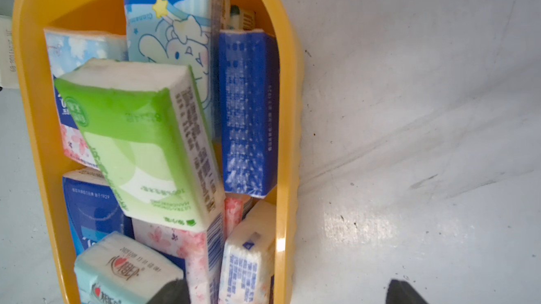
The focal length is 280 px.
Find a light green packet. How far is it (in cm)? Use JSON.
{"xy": [132, 104], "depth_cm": 10.3}
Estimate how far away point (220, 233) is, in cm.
16.2
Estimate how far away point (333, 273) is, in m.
0.20
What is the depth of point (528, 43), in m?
0.13
